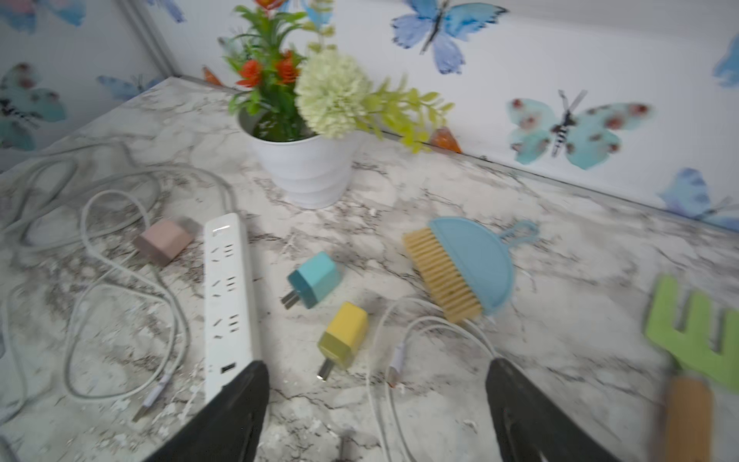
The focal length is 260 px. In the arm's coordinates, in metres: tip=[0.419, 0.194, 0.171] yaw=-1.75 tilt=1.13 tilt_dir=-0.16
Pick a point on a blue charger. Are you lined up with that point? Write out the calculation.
Blue charger: at (315, 279)
Going straight down, the gripper lands at: (379, 417)
Gap right in the picture ≈ -0.060 m
Gap up in the picture ≈ 0.101 m
Picture right, in the arm's axes = (cos(yaw), sin(yaw)) = (cos(-1.75), sin(-1.75)) = (-0.178, -0.984)
Picture up, in the arm's axes = (-sin(yaw), cos(yaw)) = (0.984, -0.178)
Move = gap right × picture right + gap up × picture up = -0.060 × (-0.178, -0.984) + 0.101 × (0.984, -0.178) = (0.110, 0.041) m
Target = tip + move = (0.419, 0.194) + (0.110, 0.041) = (0.529, 0.235) m
Length of the move = √(0.110² + 0.041²) = 0.117 m
Lined up (within 0.02 m)? 0.117 ≥ 0.02, so no
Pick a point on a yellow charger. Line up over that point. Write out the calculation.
Yellow charger: at (346, 336)
Going straight down, the gripper lands at: (379, 417)
Gap right in the picture ≈ -0.026 m
Gap up in the picture ≈ 0.050 m
Picture right, in the arm's axes = (cos(yaw), sin(yaw)) = (cos(-1.75), sin(-1.75)) = (-0.178, -0.984)
Picture up, in the arm's axes = (-sin(yaw), cos(yaw)) = (0.984, -0.178)
Move = gap right × picture right + gap up × picture up = -0.026 × (-0.178, -0.984) + 0.050 × (0.984, -0.178) = (0.054, 0.017) m
Target = tip + move = (0.419, 0.194) + (0.054, 0.017) = (0.473, 0.211) m
Length of the move = √(0.054² + 0.017²) = 0.057 m
Lined up before the move (within 0.02 m)? 0.057 ≥ 0.02, so no
